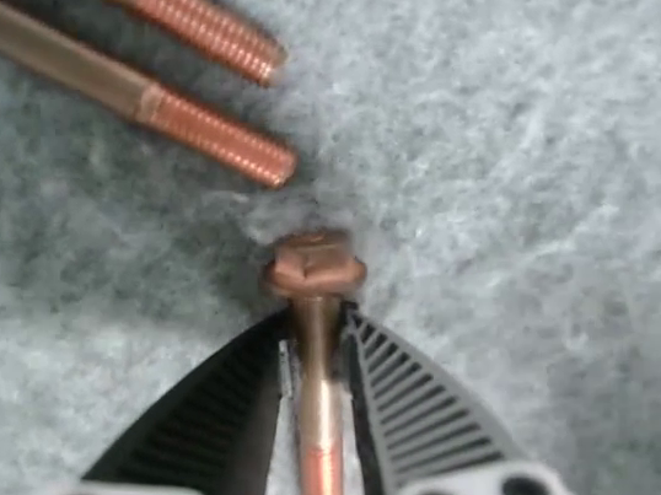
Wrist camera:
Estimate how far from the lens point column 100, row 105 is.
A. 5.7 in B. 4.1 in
B. 4.1 in
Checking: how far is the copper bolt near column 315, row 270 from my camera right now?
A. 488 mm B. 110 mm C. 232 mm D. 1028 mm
B. 110 mm
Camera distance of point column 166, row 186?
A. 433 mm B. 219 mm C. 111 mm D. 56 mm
C. 111 mm
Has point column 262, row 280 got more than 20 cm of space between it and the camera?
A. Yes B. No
B. No
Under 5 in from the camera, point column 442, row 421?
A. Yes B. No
A. Yes
